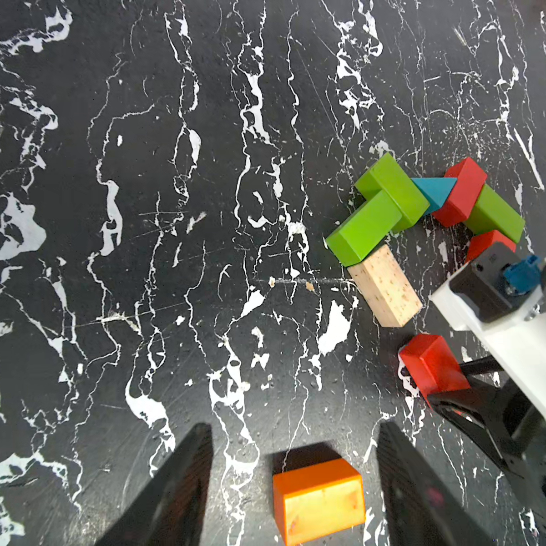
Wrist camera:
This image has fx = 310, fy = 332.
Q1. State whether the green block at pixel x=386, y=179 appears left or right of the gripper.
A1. Should be right.

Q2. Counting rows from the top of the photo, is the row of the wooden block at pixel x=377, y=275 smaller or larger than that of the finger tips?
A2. The row number is smaller for the wooden block at pixel x=377, y=275.

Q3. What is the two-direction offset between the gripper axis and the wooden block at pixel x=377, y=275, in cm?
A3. Move the gripper 6.6cm to the right and 2.9cm down.

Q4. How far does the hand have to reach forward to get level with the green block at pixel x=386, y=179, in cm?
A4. Looks like 20.7cm.

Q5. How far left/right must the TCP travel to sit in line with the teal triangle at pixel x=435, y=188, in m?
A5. About 0.127m to the right.

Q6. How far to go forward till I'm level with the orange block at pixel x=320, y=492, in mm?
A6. It's 56mm.

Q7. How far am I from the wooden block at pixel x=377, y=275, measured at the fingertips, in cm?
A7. The wooden block at pixel x=377, y=275 is 17.1cm away.

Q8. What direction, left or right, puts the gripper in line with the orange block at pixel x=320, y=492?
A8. Right, as far as I can tell.

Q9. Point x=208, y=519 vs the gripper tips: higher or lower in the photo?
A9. In the photo, point x=208, y=519 appears lower than the gripper tips.

